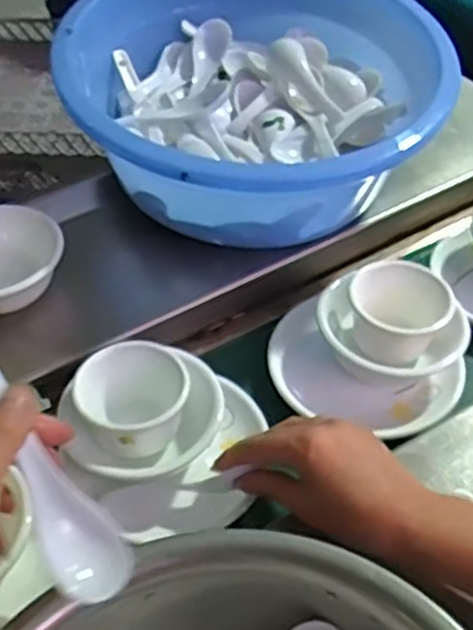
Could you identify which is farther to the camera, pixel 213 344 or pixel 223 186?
pixel 213 344

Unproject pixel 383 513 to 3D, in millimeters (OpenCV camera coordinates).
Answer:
(82, 110, 400)

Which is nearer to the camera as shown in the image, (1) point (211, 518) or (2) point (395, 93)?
(1) point (211, 518)

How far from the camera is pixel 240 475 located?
1.523 ft

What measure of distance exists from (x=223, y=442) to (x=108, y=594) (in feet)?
0.698

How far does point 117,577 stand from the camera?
1.085 ft

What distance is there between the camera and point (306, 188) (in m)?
0.551

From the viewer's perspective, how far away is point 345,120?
639 mm

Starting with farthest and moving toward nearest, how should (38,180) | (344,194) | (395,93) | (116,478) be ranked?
(38,180) → (395,93) → (344,194) → (116,478)

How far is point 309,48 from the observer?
682 millimetres

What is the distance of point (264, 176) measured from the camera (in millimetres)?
538

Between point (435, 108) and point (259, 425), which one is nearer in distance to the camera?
point (259, 425)

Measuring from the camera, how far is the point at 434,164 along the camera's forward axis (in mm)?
729

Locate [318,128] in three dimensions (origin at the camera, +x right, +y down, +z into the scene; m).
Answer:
(0.069, -0.156, 0.630)

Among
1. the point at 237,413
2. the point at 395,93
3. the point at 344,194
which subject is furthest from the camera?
the point at 395,93

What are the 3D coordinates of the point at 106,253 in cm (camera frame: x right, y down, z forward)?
(-12.4, -5.8, 70.1)

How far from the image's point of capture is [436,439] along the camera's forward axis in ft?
1.620

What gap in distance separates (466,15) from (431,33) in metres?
0.476

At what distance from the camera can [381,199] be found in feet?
2.205

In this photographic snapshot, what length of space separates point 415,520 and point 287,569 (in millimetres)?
89

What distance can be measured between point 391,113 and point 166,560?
44.9 centimetres

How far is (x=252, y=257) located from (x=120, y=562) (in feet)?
1.190

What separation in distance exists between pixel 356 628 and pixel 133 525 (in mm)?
190
